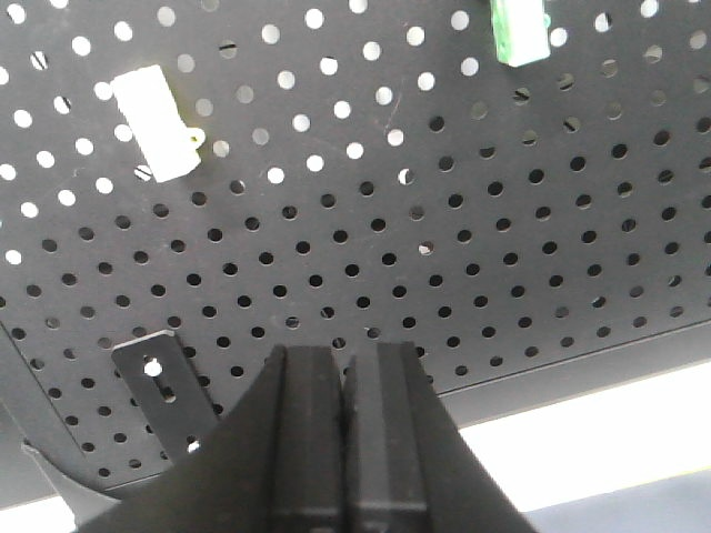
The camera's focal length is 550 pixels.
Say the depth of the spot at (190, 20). 18.5 centimeters
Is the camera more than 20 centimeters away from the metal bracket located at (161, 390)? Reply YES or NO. YES
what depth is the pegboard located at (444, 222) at 21.5 centimeters
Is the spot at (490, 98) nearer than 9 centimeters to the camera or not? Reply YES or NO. NO
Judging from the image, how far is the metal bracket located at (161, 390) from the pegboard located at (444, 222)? 14.1 centimeters
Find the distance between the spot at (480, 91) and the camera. 19.6 centimeters
